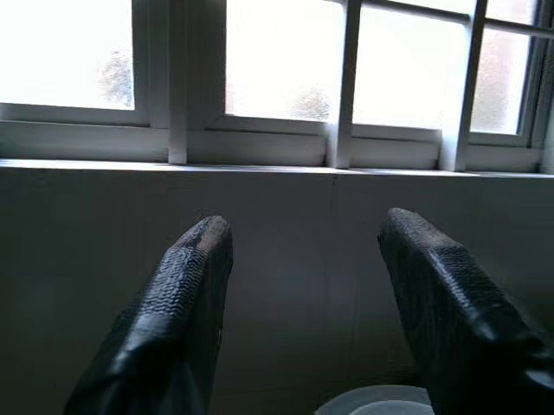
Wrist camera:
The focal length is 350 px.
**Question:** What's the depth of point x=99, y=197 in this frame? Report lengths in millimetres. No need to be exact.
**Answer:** 322

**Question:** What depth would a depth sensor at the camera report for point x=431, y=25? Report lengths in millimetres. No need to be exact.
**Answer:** 456

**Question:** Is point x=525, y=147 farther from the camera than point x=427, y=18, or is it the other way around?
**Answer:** point x=525, y=147

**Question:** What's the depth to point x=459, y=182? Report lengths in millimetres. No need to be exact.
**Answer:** 414

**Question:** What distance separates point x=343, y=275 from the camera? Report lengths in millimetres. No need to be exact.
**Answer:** 395

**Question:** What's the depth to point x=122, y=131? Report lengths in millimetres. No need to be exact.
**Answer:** 394

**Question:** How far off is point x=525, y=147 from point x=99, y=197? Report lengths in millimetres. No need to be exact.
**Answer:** 588

